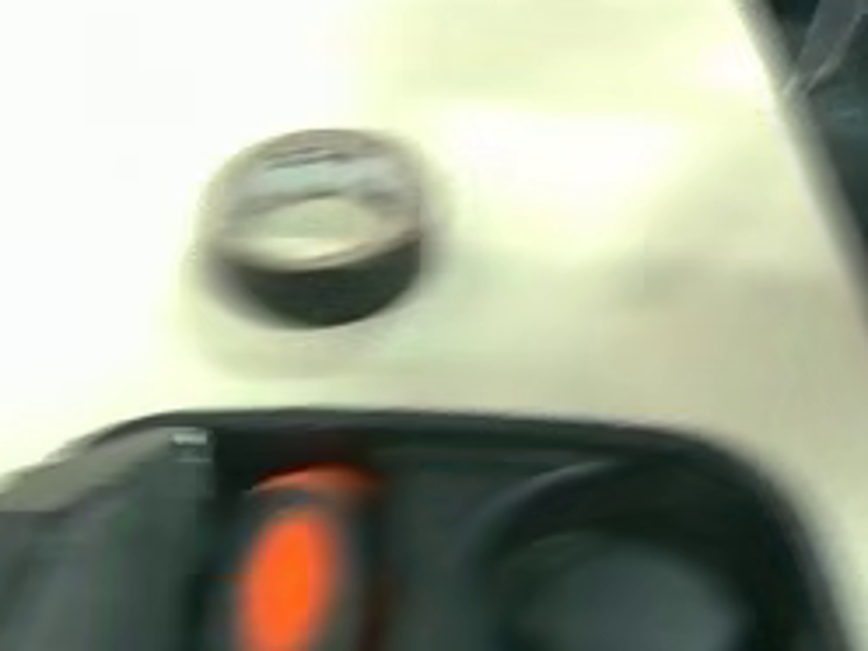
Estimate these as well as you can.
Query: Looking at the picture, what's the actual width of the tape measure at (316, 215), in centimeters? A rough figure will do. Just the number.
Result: 5
